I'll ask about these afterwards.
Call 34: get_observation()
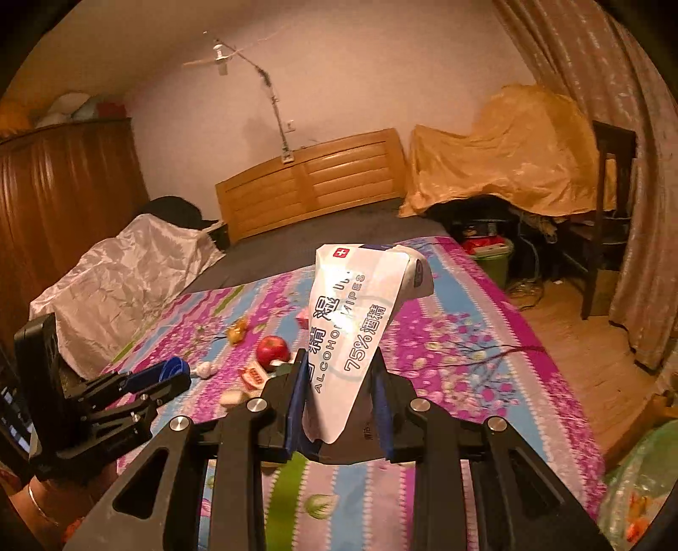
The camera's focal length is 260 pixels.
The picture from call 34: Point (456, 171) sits 1.23m from the camera.
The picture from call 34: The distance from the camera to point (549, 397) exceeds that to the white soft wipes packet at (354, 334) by 0.17m.
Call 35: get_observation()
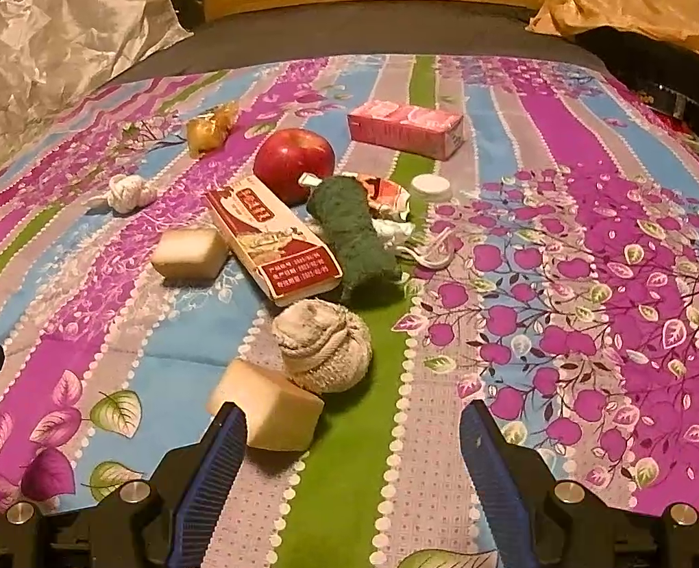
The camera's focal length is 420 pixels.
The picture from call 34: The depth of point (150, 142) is 1.74m.
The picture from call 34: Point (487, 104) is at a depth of 1.30m.
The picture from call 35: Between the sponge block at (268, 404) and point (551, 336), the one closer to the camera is the sponge block at (268, 404).
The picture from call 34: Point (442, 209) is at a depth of 1.24m.
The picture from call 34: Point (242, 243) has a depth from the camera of 1.92m.
